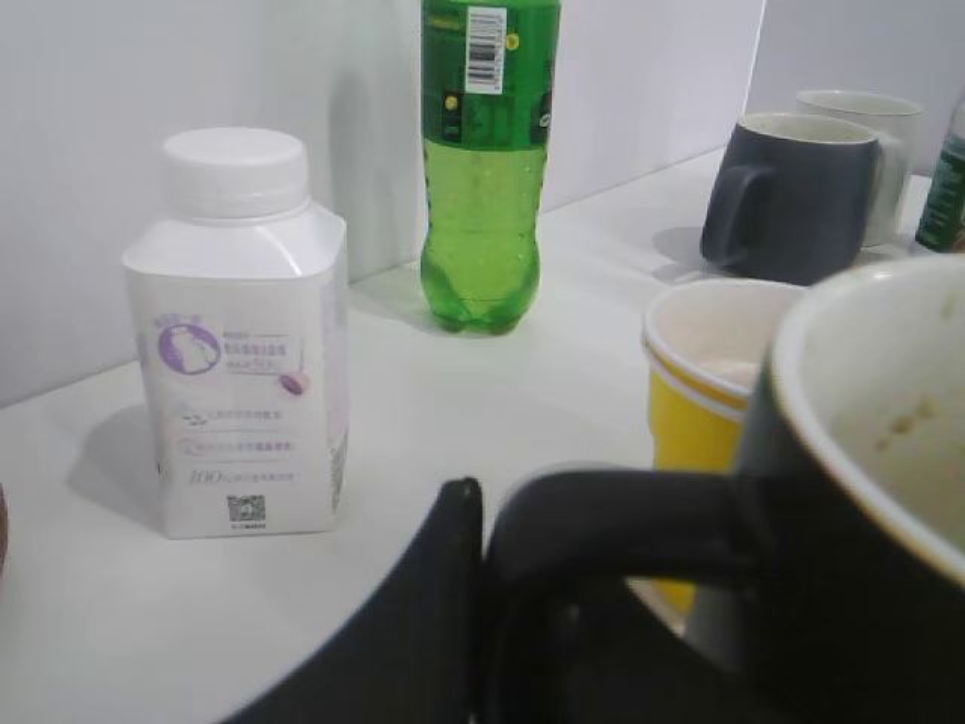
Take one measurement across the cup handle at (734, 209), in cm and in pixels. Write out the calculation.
Physical span ≈ 5.6 cm
Edge pixels: (716, 264), (749, 165)
Span in pixels = √((749 - 716)² + (264 - 165)²) = 104 px
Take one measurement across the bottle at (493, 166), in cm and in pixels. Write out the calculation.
Physical span ≈ 5.4 cm
Edge pixels: (426, 166), (544, 167)
Span in pixels = √((544 - 426)² + (167 - 166)²) = 118 px
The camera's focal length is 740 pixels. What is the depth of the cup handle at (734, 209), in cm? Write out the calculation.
Depth = focal length × physical span / span in pixels = 740 × 5.6 / 104 = 39.8 cm
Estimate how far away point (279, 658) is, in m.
0.199
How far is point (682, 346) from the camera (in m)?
0.228
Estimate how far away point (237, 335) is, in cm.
20.7
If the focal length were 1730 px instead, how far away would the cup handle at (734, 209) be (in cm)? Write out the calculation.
Depth = focal length × physical span / span in pixels = 1730 × 5.6 / 104 = 93.2 cm
